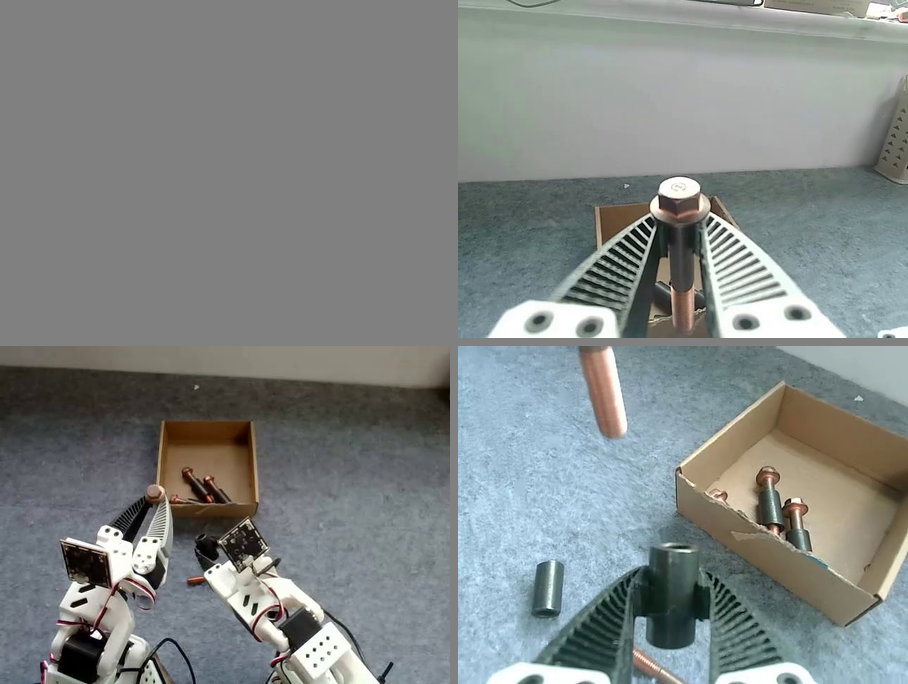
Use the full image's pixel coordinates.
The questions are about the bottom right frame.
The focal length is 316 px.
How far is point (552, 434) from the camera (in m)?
0.323
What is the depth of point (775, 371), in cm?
41.4
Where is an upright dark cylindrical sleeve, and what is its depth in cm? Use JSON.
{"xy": [672, 603], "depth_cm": 11.4}
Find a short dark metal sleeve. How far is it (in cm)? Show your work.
Pixel: (549, 587)
Edges: (545, 617), (550, 560)
Size in the image = √((550 − 545)² + (617 − 560)²) = 57 px
Real size ≈ 3.8 cm
Depth = focal length × real size / size in the image = 316 × 3.8 / 57 = 21.1 cm
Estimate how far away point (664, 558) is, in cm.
11.4
